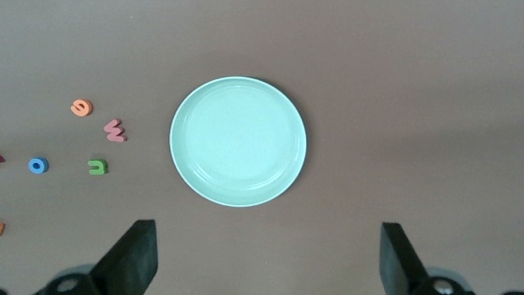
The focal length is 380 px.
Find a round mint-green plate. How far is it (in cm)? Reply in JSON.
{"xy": [238, 144], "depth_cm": 57.6}
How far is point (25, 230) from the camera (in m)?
0.616
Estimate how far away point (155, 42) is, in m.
0.552
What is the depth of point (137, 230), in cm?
13.6
